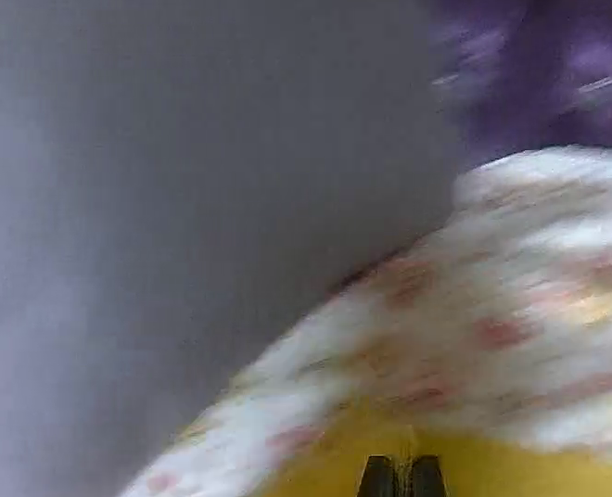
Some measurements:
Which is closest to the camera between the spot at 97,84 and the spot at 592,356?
spot at 97,84
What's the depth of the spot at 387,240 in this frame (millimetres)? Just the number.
353
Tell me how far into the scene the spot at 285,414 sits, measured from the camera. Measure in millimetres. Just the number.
316
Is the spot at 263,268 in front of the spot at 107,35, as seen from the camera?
no
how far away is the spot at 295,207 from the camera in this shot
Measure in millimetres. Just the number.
306
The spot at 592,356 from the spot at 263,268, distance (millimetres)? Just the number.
178
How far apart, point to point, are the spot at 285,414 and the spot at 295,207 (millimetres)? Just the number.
96
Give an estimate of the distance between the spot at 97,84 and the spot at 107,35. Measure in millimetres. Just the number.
18
